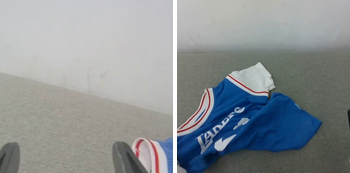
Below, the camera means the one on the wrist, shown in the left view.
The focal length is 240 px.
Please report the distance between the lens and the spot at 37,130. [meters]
Around 0.317 meters.
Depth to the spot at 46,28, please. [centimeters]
Around 58.5 centimeters.
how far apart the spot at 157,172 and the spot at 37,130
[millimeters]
Around 159 millimeters.
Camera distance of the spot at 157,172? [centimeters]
Around 24.8 centimeters.
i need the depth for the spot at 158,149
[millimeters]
Around 281 millimeters.
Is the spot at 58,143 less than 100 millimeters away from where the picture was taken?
No.
